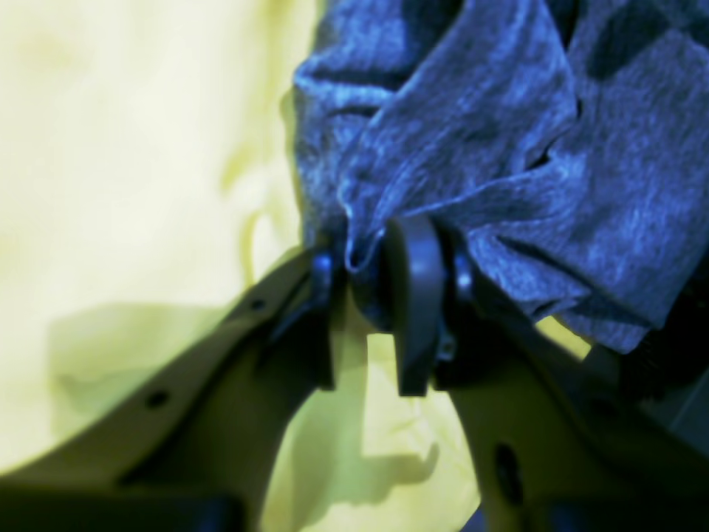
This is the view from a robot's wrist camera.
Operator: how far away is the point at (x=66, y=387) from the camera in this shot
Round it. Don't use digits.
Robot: twelve centimetres
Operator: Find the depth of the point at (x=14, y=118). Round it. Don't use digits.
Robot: eleven centimetres
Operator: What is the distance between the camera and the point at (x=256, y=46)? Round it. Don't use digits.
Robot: fourteen centimetres
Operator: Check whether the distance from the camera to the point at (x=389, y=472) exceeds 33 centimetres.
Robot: no
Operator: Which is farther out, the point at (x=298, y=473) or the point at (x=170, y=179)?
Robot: the point at (x=298, y=473)
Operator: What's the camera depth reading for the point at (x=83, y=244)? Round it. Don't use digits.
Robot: twelve centimetres
